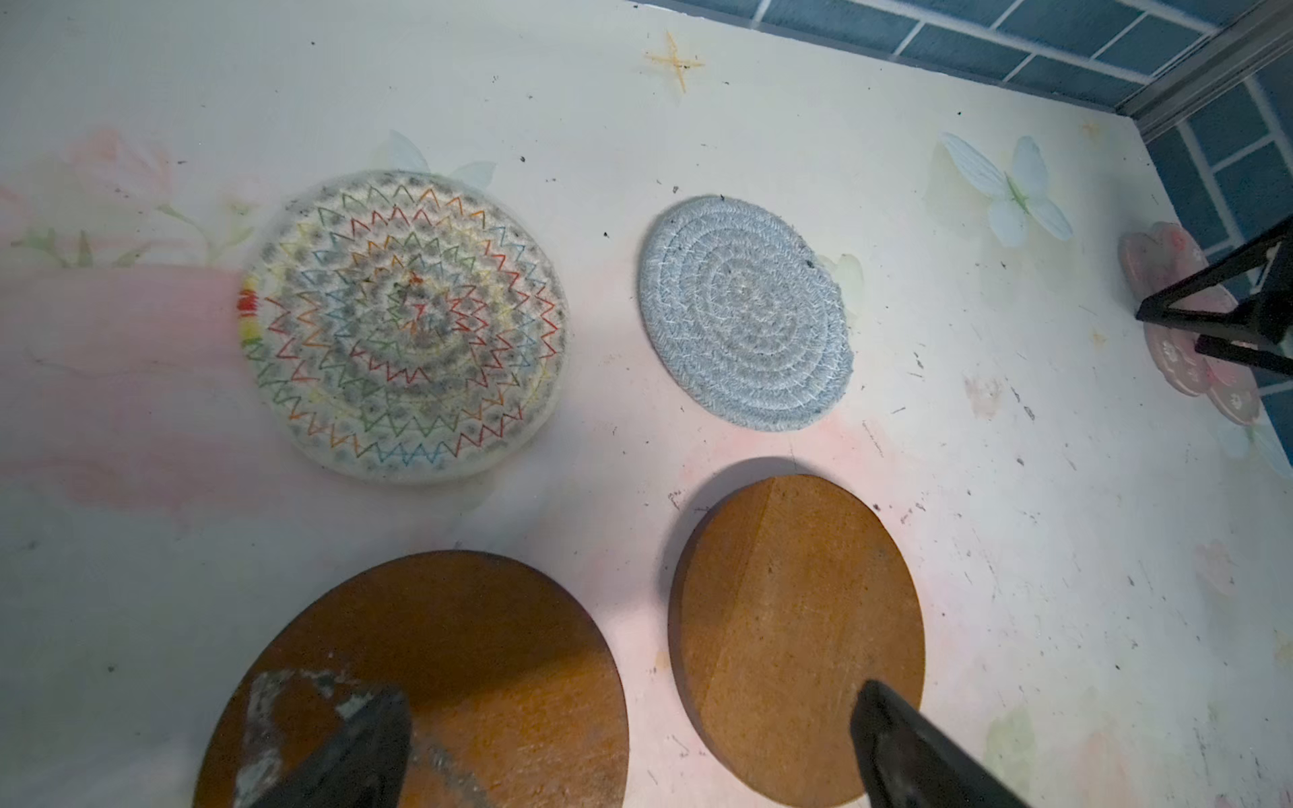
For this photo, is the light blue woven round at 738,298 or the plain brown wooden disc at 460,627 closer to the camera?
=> plain brown wooden disc
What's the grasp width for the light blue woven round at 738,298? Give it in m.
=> 0.111
